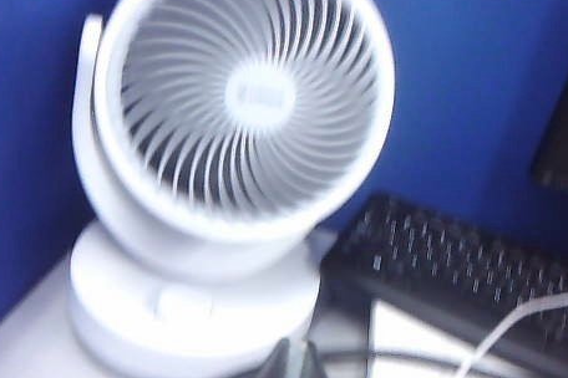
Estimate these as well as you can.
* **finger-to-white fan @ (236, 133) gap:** 32.2 centimeters
